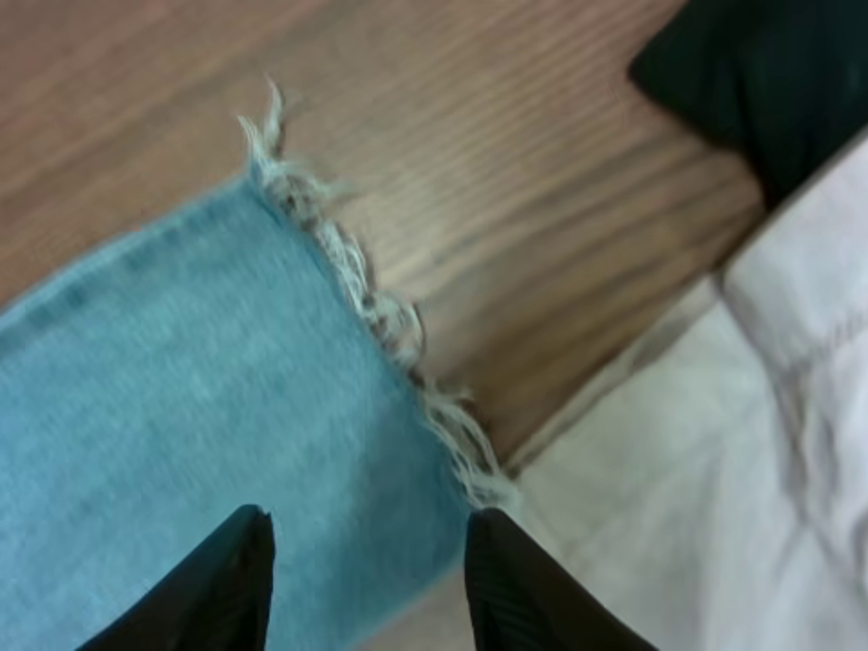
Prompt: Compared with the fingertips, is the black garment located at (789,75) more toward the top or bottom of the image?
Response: top

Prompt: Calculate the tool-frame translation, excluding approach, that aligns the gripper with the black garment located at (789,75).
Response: 10 cm to the right, 7 cm up

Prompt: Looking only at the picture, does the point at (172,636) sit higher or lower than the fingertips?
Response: lower

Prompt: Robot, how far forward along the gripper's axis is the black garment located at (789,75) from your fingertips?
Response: 8 cm

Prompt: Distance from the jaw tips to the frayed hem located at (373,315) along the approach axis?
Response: 10 cm

